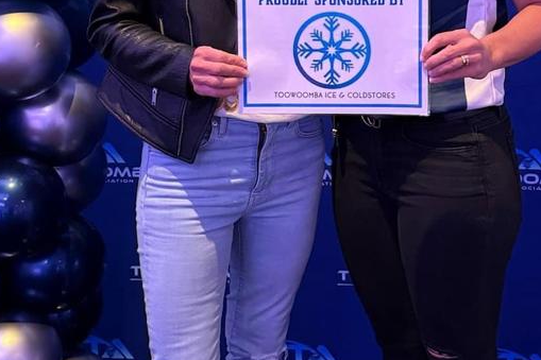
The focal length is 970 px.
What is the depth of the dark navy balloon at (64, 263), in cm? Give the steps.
Edges: (16, 305), (102, 242)
Real size ≈ 23.7 cm
Apparent size = √((102 - 16)² + (305 - 242)²) = 107 px
Distance from the camera = focal length · real size / apparent size = 970 · 23.7 / 107 = 214.9 cm
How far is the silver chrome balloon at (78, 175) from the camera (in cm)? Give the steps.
Edges: (57, 176), (105, 153)
Real size ≈ 12.5 cm
Apparent size = √((105 - 57)² + (176 - 153)²) = 53 px
Distance from the camera = focal length · real size / apparent size = 970 · 12.5 / 53 = 228.8 cm
